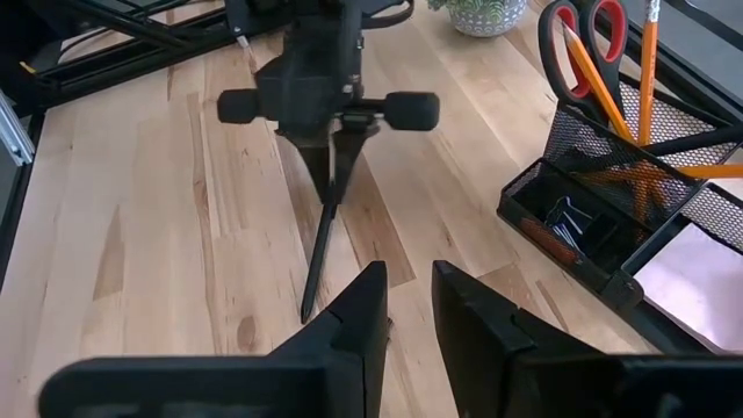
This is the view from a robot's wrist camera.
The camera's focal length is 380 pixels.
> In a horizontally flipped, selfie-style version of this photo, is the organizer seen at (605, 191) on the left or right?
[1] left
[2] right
[1] left
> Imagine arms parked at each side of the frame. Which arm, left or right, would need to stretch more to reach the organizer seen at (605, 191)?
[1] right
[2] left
[2] left
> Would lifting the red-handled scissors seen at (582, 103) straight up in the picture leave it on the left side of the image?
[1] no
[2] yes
[1] no
